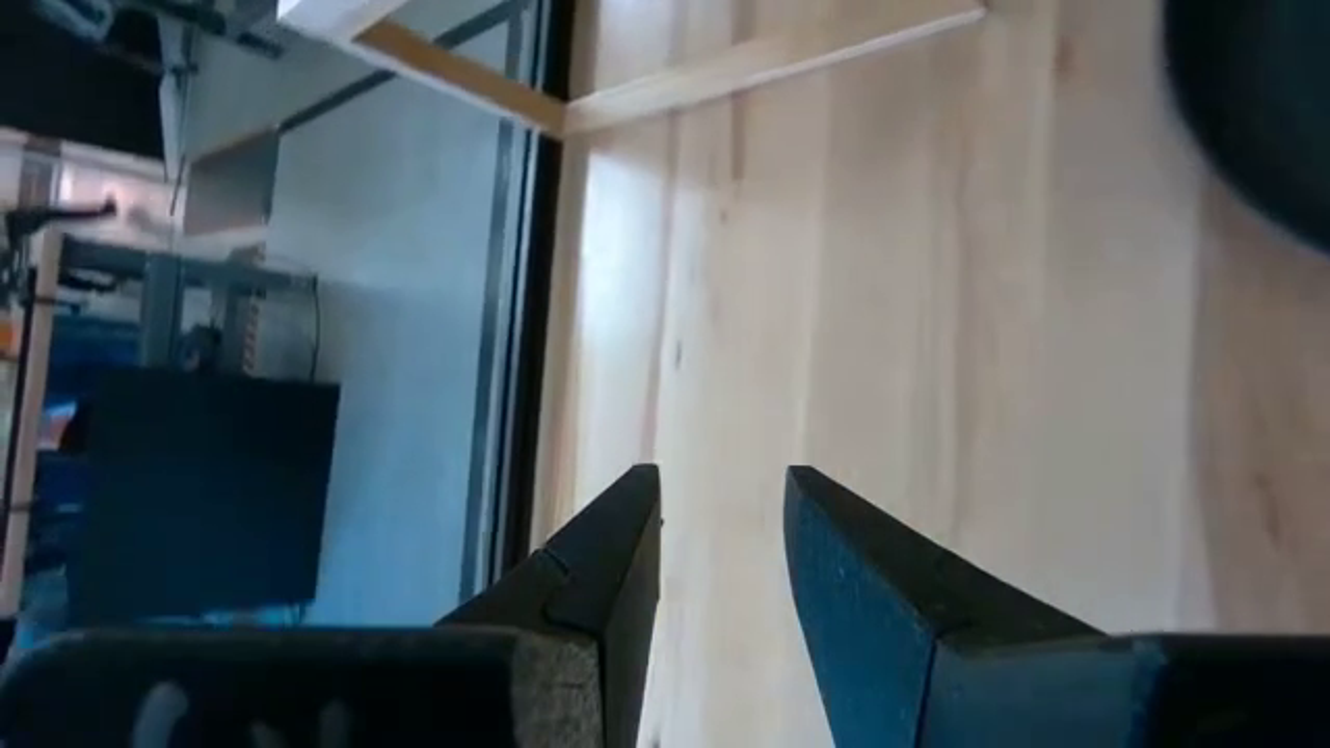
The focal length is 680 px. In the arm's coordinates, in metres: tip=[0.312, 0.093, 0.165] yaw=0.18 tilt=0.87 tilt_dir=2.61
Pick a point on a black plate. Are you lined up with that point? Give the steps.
Black plate: at (1243, 44)
Where the gripper would land, going straight down: (1033, 494)
Offset right in the picture ≈ 0.072 m
Offset up in the picture ≈ 0.130 m
Picture right, in the arm's axes = (cos(yaw), sin(yaw)) = (cos(0.18), sin(0.18)) = (0.984, 0.179)
Picture up, in the arm's axes = (-sin(yaw), cos(yaw)) = (-0.179, 0.984)
Move = offset right × picture right + offset up × picture up = 0.072 × (0.984, 0.179) + 0.130 × (-0.179, 0.984) = (0.048, 0.141) m
New position = tip + move = (0.312, 0.093) + (0.048, 0.141) = (0.360, 0.234) m
Length of the move = √(0.048² + 0.141²) = 0.149 m
Lined up (within 0.02 m)? 0.149 ≥ 0.02, so no
